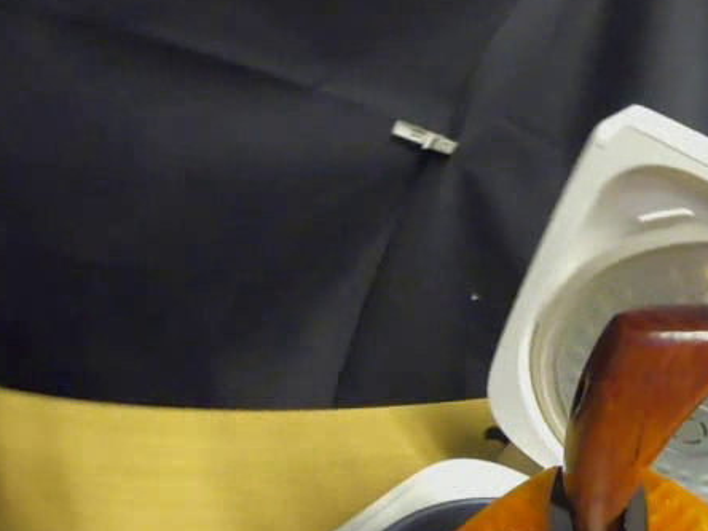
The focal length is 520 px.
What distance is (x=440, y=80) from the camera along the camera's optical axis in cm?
69.1

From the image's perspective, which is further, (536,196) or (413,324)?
(413,324)

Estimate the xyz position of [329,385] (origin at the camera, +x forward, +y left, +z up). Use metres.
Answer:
(0.923, 0.058, -0.240)

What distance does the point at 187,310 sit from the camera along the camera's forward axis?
102.6cm

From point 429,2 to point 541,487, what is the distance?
30.82 inches

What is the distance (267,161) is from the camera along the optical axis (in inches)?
37.34

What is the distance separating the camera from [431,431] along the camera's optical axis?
1.660 feet

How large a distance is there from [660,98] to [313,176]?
0.588m

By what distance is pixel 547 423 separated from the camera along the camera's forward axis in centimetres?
24.1

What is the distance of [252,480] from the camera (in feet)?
1.330

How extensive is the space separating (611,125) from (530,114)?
0.478 meters

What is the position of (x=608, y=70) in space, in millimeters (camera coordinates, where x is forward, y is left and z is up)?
(524, -289, 274)

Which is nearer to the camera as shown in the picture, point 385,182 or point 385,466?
point 385,466

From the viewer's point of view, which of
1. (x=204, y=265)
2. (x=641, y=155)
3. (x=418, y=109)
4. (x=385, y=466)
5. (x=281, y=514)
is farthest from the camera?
(x=204, y=265)

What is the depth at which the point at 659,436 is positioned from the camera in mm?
88

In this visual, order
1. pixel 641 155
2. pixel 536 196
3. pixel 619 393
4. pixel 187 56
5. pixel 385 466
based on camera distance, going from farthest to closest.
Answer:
1. pixel 187 56
2. pixel 536 196
3. pixel 385 466
4. pixel 641 155
5. pixel 619 393

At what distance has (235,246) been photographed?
103.1 cm

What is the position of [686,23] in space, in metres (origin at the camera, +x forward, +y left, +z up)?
(0.437, -0.351, 0.329)

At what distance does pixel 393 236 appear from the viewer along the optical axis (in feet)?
2.548

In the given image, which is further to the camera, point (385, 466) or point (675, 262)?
point (385, 466)

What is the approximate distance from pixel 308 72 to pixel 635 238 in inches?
32.92

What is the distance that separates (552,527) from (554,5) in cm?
68.6

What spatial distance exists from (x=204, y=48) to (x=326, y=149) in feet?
1.045
